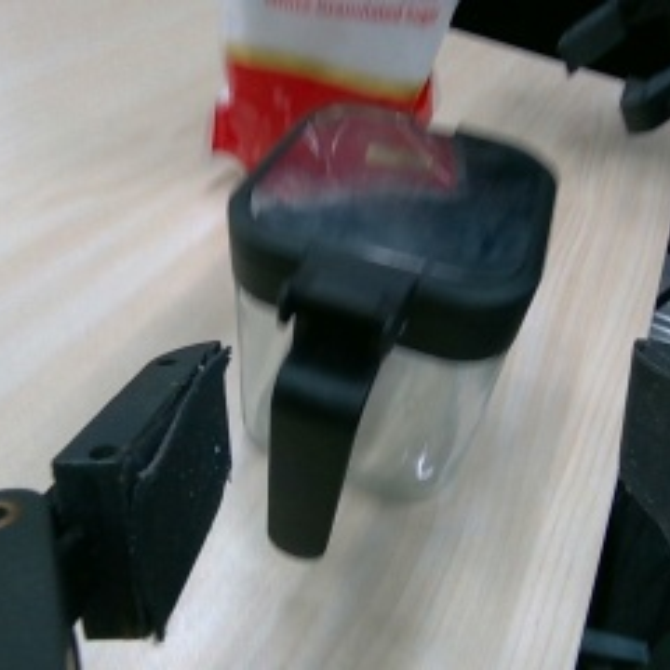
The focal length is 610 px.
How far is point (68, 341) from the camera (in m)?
0.217
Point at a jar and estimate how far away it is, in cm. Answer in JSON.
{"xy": [389, 305], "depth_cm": 12.0}
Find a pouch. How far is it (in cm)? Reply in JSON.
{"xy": [328, 54], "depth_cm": 24.7}
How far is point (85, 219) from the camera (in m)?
0.268
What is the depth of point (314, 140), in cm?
16.6
